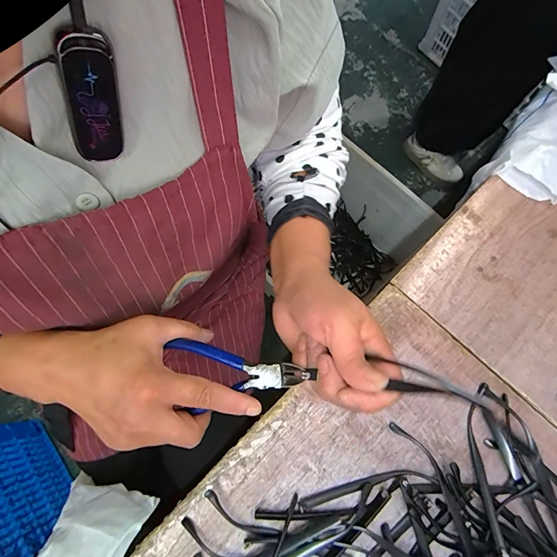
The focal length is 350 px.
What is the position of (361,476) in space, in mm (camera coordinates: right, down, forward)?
(76, 184, 323)

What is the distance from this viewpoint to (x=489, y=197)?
420 millimetres

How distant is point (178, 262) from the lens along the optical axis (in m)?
0.277

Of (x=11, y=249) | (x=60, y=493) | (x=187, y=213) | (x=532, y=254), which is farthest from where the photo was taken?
(x=60, y=493)

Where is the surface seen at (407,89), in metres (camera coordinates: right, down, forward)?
(0.524, -0.770, 1.419)

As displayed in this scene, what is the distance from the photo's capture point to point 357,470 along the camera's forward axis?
0.324m

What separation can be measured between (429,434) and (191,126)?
33.6cm

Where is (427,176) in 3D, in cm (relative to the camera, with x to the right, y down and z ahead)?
(54.7, -37.4, 127.7)

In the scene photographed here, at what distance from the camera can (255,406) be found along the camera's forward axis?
25.4 centimetres

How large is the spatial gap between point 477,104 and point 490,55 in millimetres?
163

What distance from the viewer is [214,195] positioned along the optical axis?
0.254m

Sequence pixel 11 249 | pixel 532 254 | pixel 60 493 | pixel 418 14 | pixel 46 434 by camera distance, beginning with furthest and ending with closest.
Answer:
1. pixel 418 14
2. pixel 46 434
3. pixel 60 493
4. pixel 532 254
5. pixel 11 249

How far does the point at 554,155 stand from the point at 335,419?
0.412 meters

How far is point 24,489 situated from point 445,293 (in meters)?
1.011

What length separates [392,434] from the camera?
1.094 ft

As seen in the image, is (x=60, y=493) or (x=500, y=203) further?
(x=60, y=493)

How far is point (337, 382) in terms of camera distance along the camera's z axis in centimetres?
22.8

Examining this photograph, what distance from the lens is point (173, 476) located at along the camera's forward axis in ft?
1.366

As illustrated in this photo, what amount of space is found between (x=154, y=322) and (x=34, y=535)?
853 mm

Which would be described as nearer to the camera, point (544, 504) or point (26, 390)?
point (26, 390)

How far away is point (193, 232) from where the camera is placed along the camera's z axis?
0.262 meters

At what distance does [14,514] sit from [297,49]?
3.351 ft

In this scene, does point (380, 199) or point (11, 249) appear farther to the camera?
point (380, 199)
